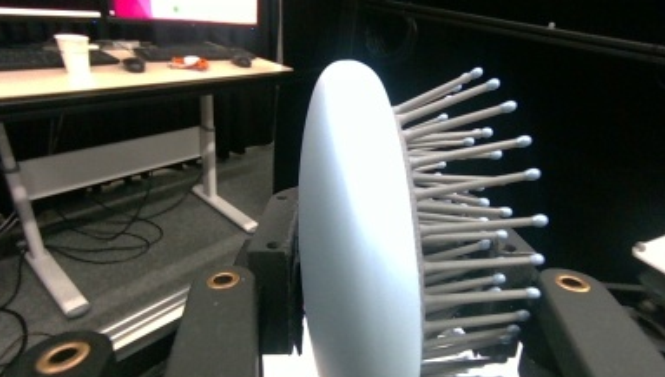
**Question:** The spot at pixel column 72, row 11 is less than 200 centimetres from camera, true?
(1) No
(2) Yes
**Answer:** (2)

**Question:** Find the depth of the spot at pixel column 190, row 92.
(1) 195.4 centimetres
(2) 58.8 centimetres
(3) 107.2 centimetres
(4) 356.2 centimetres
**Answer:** (3)

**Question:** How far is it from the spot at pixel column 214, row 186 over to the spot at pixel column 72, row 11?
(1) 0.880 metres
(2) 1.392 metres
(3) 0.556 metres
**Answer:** (1)

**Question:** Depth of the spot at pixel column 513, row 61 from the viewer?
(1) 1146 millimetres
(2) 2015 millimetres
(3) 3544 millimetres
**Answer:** (1)

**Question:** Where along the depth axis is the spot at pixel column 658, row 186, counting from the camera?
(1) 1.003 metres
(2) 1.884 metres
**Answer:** (1)

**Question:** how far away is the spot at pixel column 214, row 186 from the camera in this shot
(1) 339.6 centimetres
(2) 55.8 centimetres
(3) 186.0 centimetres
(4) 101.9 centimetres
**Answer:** (3)

